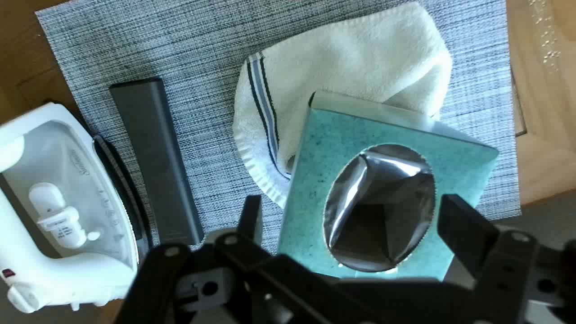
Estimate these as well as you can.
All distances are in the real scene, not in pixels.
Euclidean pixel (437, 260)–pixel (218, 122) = 240 mm.
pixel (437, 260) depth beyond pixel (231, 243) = 101 mm.
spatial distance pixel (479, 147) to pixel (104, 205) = 336 mm.
